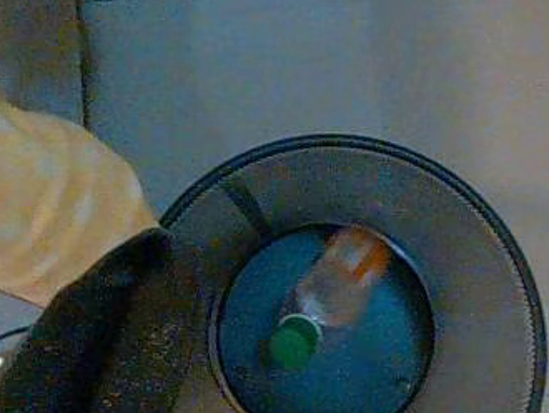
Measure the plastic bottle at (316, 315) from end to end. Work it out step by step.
True size ≈ 15.0 cm
Opposite edges: (278, 367), (376, 235)
Apparent size = sqrt((376 - 278)^2 + (367 - 235)^2) = 164 px
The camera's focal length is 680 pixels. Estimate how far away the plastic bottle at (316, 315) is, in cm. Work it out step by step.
Depth = focal length * true size / apparent size = 680 * 15.0 / 164 = 62.2 cm
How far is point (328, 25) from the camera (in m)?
0.713
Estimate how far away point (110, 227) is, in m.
0.302
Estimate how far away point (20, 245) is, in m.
0.261
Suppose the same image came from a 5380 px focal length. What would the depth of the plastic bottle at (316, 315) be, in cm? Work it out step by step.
Depth = focal length * true size / apparent size = 5380 * 15.0 / 164 = 492.1 cm
